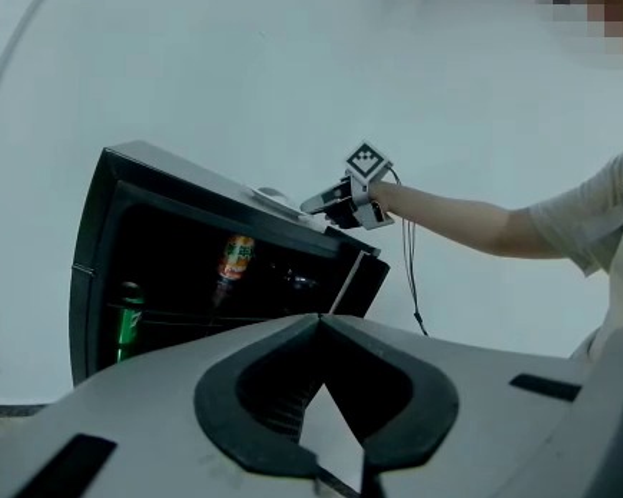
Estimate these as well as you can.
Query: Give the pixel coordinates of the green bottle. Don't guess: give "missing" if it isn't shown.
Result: (125, 321)
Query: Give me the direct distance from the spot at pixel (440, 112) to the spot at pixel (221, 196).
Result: 795 millimetres
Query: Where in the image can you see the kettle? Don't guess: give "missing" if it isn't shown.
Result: missing
